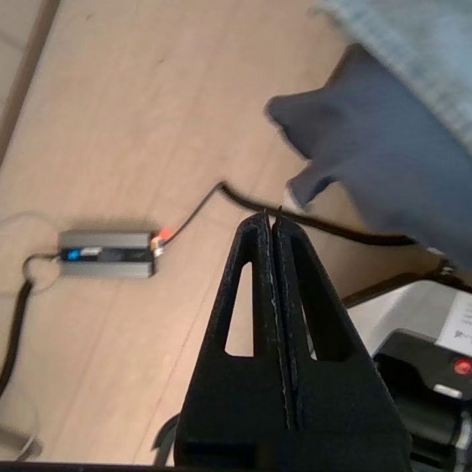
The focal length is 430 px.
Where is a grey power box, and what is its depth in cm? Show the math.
Location: (99, 254)
Edge pixels: (59, 253), (154, 255)
Span in pixels = √((154 - 59)² + (255 - 253)²) = 95 px
Physical span ≈ 23.7 cm
Depth = focal length × physical span / span in pixels = 430 × 23.7 / 95 = 107.3 cm
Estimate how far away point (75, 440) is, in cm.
114.5
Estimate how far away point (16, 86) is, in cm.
114.1
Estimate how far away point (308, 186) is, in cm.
62.1
